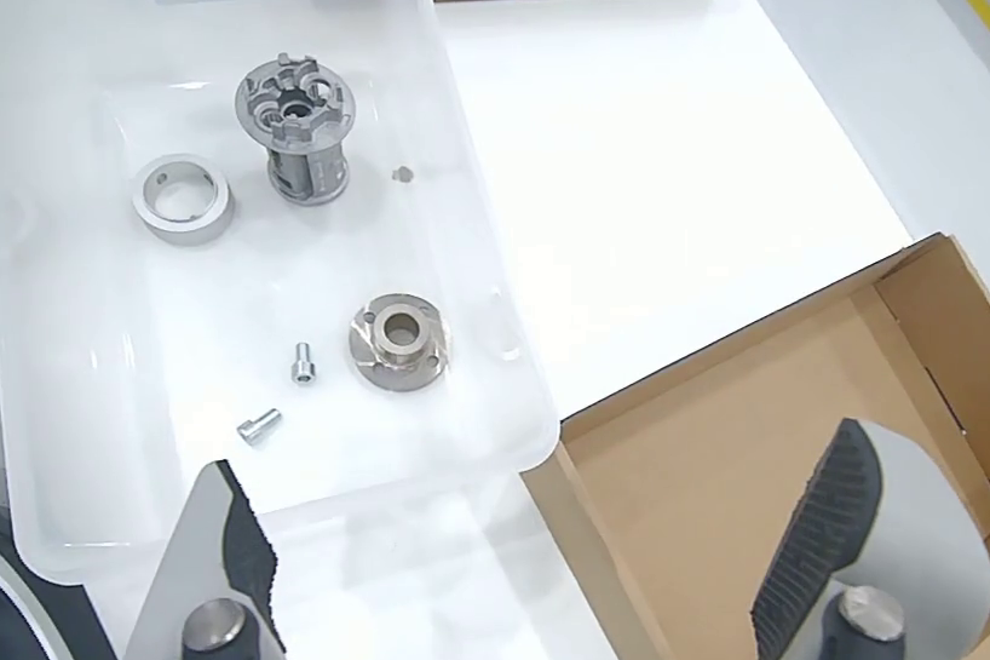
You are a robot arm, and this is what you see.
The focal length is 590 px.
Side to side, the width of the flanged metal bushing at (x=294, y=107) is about 4.8 centimetres.
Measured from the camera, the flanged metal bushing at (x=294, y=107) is 28.0 centimetres away.
